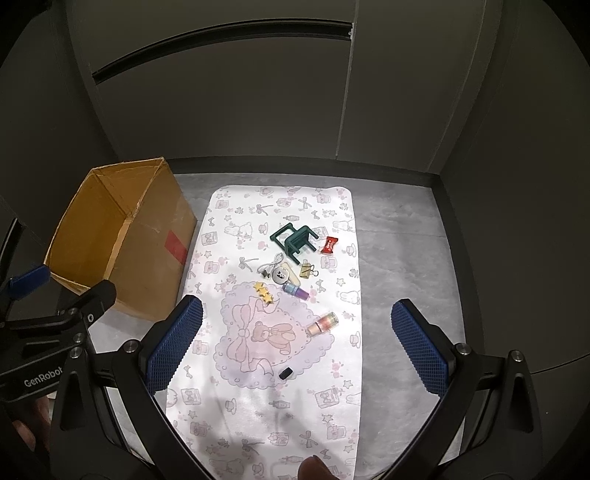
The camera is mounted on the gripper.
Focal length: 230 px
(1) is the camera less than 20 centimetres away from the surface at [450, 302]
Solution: Nope
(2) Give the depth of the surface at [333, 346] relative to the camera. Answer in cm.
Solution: About 38.2 centimetres.
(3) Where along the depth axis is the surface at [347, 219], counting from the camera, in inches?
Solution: Its depth is about 20.9 inches.
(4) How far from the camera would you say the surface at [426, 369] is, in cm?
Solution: It's 7.4 centimetres away.
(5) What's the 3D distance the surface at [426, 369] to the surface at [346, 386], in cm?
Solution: That's roughly 32.9 centimetres.
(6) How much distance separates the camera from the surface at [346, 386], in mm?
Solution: The camera is 335 millimetres from the surface at [346, 386].
